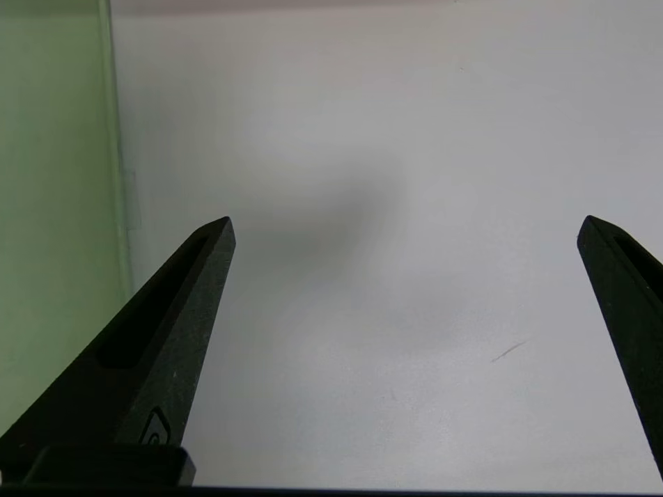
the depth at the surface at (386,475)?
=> 24.3 cm
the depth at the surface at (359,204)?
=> 25.4 cm
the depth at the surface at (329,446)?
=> 24.3 cm
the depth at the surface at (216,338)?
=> 24.5 cm
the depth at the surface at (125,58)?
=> 25.4 cm
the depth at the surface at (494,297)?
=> 25.3 cm
